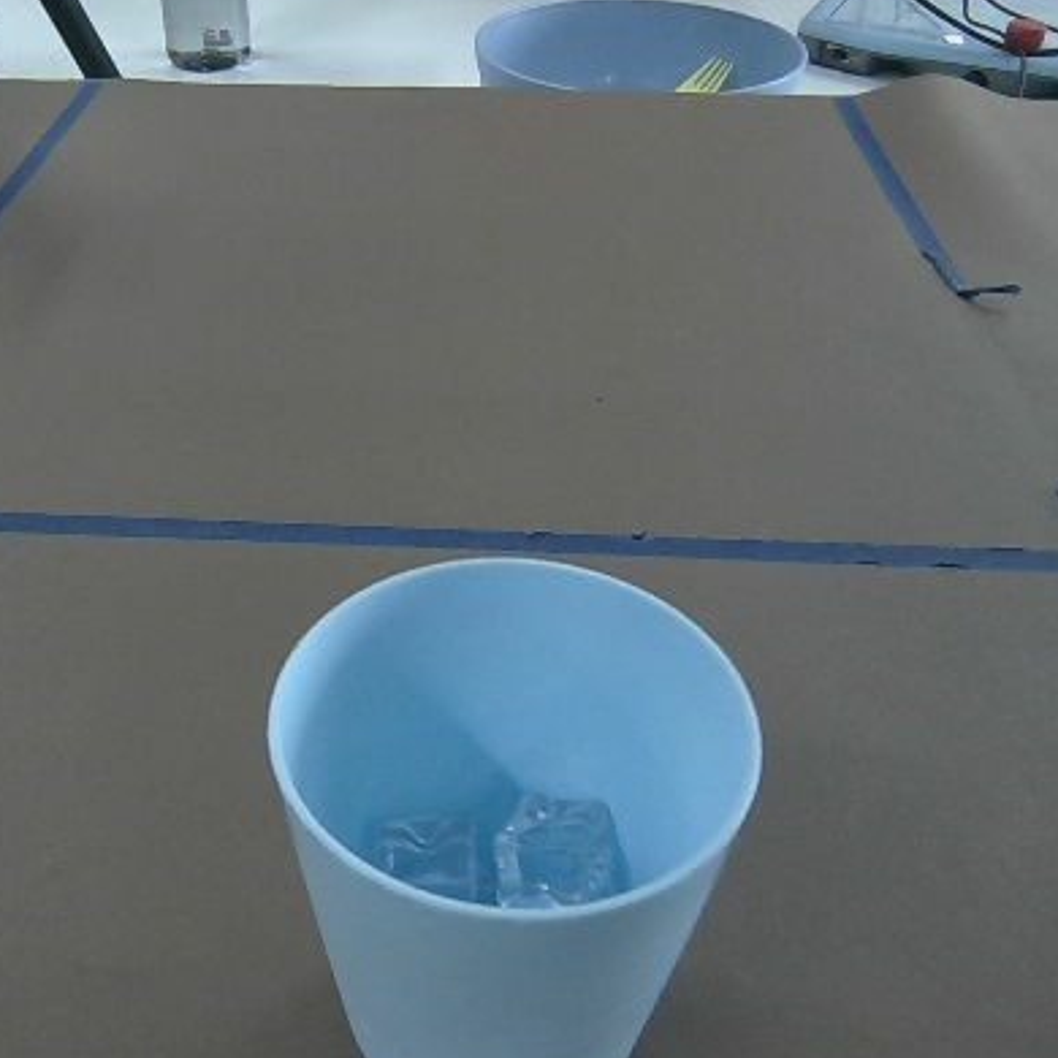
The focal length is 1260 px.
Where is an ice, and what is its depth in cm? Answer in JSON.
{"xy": [557, 850], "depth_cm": 24.2}
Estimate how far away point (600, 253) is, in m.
0.52
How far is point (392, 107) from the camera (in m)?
0.66
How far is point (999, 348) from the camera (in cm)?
46.1
